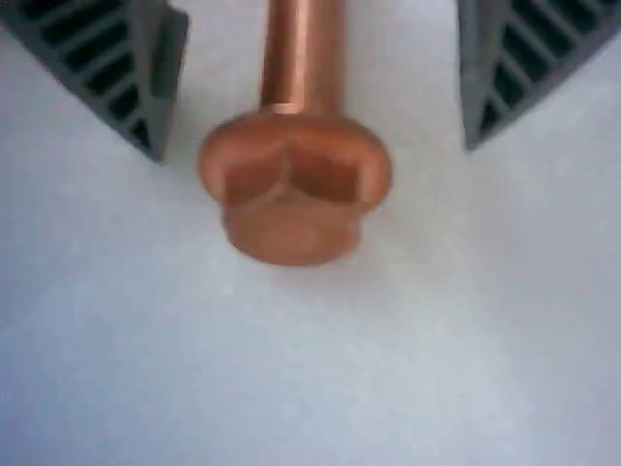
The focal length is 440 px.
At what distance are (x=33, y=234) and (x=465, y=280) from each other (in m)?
0.13

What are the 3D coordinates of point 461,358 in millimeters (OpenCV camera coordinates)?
(50, 42, 145)

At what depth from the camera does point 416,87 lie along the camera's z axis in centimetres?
11.3

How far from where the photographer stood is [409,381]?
0.15 metres

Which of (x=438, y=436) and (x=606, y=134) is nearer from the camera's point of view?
(x=606, y=134)

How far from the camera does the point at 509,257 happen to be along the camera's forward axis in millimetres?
130

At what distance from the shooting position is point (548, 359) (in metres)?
0.14

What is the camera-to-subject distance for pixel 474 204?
0.408 ft

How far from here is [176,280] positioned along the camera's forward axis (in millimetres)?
138

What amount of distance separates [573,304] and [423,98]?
0.264 feet

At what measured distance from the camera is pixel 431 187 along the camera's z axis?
0.12m

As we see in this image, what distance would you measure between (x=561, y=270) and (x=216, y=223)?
0.340ft

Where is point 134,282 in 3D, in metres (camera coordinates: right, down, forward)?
(-0.056, 0.016, 0.139)

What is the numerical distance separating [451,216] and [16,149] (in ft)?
0.41

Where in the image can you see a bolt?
(290, 194)

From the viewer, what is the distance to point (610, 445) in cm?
15.9
